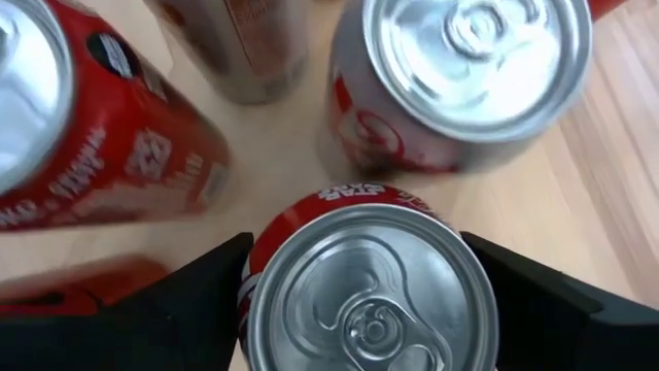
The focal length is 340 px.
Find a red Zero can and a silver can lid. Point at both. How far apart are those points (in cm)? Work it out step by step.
Red Zero can: pixel (115, 155), depth: about 8.3 cm
Silver can lid: pixel (374, 298), depth: about 6.9 cm
Gap across the image: about 7.0 cm
Depth gap = 8.3 - 6.9 = 1.4 cm
Total distance = sqrt(gap across the image^2 + depth gap^2) = sqrt(7.0^2 + 1.4^2) = 7.1 cm
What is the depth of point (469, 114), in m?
0.072
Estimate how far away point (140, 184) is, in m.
0.100
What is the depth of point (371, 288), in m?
0.070
